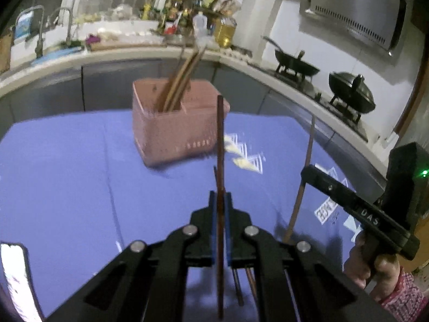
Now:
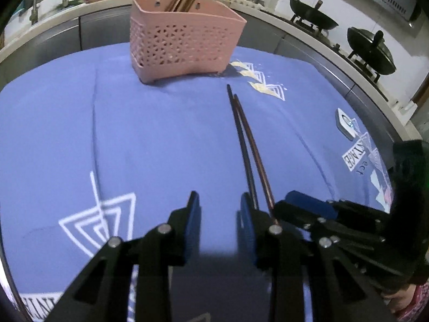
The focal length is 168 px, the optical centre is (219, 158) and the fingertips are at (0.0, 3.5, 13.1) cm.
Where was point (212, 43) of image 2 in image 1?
[201, 134]
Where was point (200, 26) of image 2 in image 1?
[191, 123]
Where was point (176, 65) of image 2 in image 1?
[173, 153]
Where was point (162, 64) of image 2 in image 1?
[161, 154]
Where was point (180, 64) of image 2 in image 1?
[176, 151]
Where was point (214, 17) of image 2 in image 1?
[202, 114]
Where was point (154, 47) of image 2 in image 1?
[155, 142]
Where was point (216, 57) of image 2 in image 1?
[205, 142]
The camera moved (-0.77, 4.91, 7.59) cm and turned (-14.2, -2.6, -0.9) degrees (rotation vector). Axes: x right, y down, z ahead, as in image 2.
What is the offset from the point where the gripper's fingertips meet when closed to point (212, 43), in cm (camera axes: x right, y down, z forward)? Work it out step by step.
Same point in image 1: (201, 134)
Lens distortion: too large to triangulate
Estimated depth ≈ 20.5 cm
Right of the camera ≈ -1.0 cm
Down from the camera ≈ -16.9 cm
Offset = (right, down, depth) - fingertips = (-1.0, -16.9, 20.5) - (0.0, 3.5, 13.1) = (-1.0, -20.4, 7.4) cm
Is that point where the fingertips would close? no
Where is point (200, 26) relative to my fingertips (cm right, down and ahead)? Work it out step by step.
Same point in image 1: (191, 123)
Lens distortion: too large to triangulate
Estimated depth ≈ 16.8 cm
Right of the camera ≈ -2.5 cm
Down from the camera ≈ -17.2 cm
Offset = (right, down, depth) - fingertips = (-2.5, -17.2, 16.8) - (0.0, 3.5, 13.1) = (-2.5, -20.7, 3.7) cm
Is that point where the fingertips would close? no
